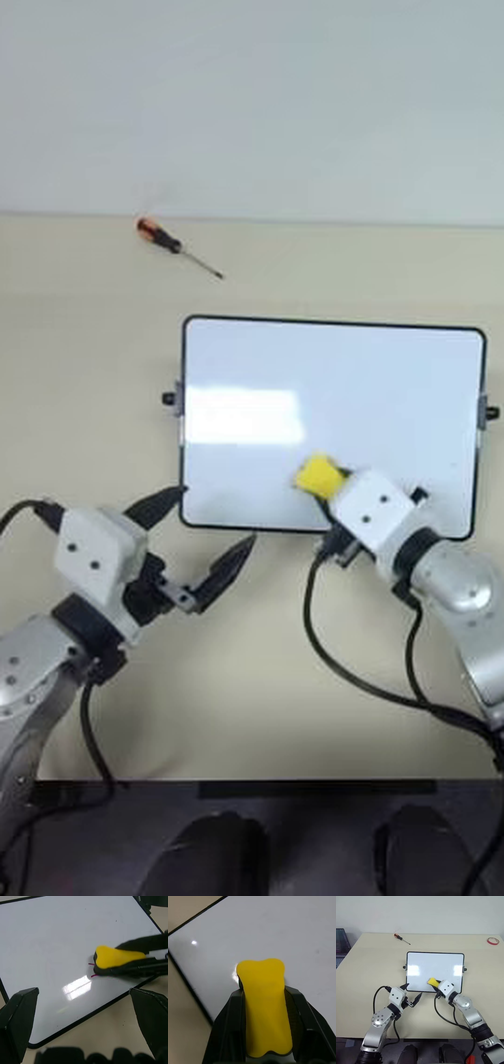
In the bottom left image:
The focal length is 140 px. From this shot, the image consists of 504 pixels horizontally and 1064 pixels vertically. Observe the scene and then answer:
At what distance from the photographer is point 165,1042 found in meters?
0.068

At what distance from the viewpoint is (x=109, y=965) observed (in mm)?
171

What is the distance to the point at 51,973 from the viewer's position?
0.167 meters

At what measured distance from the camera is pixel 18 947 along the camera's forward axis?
0.545 feet

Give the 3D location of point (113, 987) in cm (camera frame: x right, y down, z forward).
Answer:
(3.9, 1.0, 18.8)

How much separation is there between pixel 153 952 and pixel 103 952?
0.088m

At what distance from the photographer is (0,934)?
16.5cm

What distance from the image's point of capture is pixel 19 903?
19.0cm

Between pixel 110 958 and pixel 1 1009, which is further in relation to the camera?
pixel 110 958

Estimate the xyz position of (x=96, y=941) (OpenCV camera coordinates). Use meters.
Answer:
(0.018, -0.058, 0.207)

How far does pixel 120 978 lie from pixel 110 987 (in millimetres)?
21

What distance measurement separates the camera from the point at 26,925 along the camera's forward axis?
18.0 centimetres

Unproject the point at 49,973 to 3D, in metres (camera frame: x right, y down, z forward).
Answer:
(-0.043, -0.007, 0.166)

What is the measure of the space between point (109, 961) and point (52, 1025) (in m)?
0.101

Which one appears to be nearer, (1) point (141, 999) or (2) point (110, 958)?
(1) point (141, 999)

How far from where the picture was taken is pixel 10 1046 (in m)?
0.061

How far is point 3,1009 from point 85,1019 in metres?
0.109

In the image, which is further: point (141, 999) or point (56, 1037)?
point (56, 1037)

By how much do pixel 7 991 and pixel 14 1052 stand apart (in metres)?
0.100

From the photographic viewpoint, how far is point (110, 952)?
178 mm

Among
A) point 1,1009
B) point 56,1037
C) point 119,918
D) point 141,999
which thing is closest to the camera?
point 1,1009

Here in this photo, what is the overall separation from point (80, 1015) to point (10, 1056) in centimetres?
10.2

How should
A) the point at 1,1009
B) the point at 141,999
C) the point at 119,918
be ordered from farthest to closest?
the point at 119,918 > the point at 141,999 > the point at 1,1009
